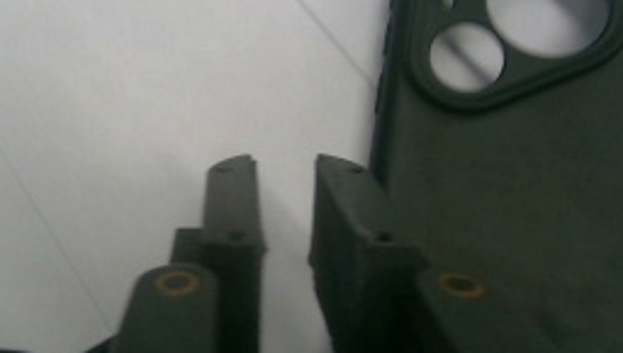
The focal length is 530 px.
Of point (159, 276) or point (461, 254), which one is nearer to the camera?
point (159, 276)

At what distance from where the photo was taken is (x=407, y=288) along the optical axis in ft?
0.253

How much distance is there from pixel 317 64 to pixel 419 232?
0.053 metres

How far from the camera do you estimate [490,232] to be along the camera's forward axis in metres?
0.129

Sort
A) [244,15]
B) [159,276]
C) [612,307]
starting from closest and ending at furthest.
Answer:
1. [159,276]
2. [612,307]
3. [244,15]

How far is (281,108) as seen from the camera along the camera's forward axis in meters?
0.144

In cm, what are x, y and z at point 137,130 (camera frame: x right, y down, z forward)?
(-4.8, -1.3, 14.0)

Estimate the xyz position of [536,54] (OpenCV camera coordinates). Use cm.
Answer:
(5.4, -3.0, 13.8)

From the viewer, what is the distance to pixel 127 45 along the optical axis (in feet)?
0.476

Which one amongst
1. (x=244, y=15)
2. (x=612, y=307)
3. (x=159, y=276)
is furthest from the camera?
(x=244, y=15)

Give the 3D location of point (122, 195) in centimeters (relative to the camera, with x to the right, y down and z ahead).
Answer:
(-5.0, 0.5, 13.6)

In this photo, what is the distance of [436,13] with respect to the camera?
14.0 centimetres

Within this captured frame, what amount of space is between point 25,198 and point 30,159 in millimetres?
11

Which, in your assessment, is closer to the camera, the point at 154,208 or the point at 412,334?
the point at 412,334

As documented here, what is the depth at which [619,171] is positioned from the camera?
134mm

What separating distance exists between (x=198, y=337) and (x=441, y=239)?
0.262 ft

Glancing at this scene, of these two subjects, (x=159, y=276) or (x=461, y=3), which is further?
(x=461, y=3)

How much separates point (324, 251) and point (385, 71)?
0.061m

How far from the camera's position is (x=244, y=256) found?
0.077 metres

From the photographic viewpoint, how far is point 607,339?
0.125 m

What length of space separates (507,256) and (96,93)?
11.3 cm

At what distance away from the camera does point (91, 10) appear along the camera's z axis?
0.482ft
